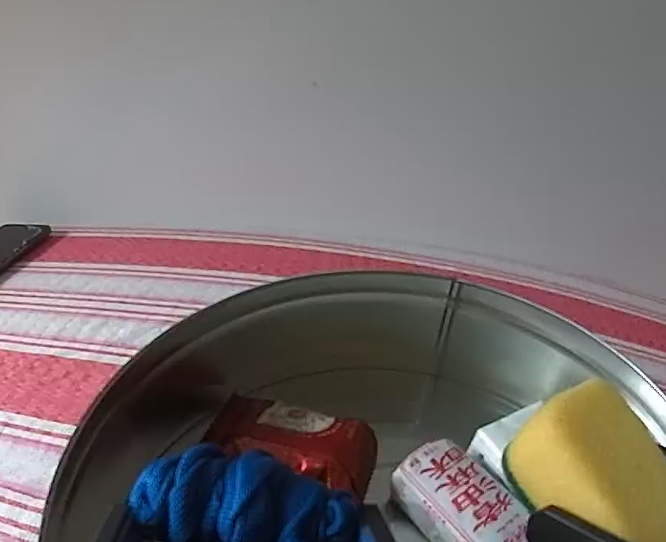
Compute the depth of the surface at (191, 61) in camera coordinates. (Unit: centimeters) About 34.9 centimeters.
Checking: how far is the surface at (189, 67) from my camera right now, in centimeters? Its depth is about 35.1 centimeters.
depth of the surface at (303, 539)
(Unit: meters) The depth is 0.090 meters.
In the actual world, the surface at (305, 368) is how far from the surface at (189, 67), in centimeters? I'd say 26.4 centimeters.
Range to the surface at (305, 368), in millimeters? I'd estimate 228 millimeters.
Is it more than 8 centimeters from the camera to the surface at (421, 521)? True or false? True
